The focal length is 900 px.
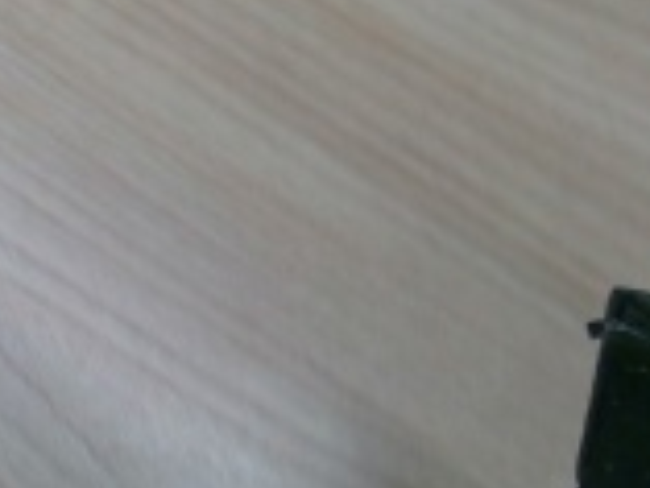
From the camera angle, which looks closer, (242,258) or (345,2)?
(242,258)

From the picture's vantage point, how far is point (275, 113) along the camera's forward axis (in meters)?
0.152

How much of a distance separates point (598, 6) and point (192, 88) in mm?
77

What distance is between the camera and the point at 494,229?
15.1 cm

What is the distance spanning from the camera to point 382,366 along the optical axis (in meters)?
0.136

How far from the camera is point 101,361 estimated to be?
126mm

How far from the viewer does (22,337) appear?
0.125m

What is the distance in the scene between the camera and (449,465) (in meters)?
0.131

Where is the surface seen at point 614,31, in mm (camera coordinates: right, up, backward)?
(50, 38, -175)

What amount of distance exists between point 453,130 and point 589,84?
0.027 metres

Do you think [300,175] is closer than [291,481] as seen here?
No

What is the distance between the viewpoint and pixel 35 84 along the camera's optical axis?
5.67 inches

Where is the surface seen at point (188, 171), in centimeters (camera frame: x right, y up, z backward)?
(-2.2, 1.2, -14.3)

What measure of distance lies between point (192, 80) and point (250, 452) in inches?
2.49

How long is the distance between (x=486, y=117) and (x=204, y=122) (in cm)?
4.8

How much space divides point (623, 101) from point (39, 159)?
10.0cm

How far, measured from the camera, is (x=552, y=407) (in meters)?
0.139

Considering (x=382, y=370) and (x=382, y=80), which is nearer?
(x=382, y=370)

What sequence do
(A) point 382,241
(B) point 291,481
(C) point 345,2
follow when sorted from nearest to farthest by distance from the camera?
(B) point 291,481
(A) point 382,241
(C) point 345,2

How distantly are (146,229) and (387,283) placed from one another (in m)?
0.037

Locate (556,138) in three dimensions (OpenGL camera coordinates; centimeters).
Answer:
(3.7, 1.7, -16.2)

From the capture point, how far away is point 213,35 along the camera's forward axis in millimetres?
156

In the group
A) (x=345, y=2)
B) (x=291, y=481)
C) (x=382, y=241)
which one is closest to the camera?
(x=291, y=481)
